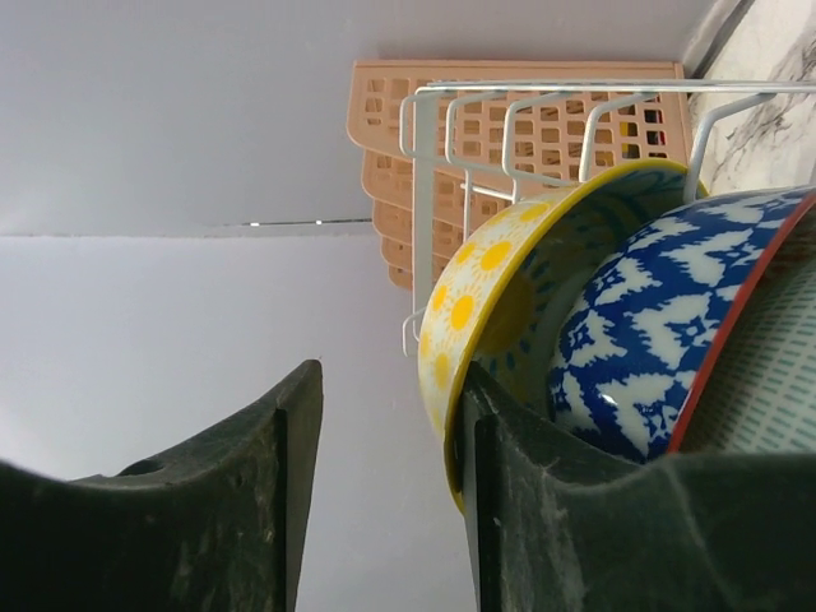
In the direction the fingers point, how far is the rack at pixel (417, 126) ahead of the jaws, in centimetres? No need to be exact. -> 17
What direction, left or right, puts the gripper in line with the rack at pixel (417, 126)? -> right
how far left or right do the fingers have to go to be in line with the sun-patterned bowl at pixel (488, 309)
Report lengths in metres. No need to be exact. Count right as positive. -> +0.03
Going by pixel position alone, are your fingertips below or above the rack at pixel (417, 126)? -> below
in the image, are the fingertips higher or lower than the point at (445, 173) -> lower
